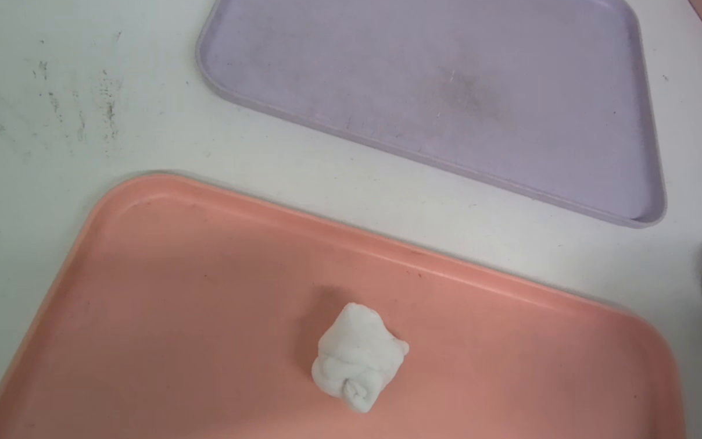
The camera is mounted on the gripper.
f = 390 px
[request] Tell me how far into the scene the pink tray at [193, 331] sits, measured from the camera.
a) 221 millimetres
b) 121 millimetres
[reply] a
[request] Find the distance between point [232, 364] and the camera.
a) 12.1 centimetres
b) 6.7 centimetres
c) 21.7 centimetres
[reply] c
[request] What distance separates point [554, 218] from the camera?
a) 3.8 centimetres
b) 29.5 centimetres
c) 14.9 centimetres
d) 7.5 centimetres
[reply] b
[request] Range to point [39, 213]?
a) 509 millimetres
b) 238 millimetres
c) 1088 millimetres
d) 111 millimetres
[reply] b
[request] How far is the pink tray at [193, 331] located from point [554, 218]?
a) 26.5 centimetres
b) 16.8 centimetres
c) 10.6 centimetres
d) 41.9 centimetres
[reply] a
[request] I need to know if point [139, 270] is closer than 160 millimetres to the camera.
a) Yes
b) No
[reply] b
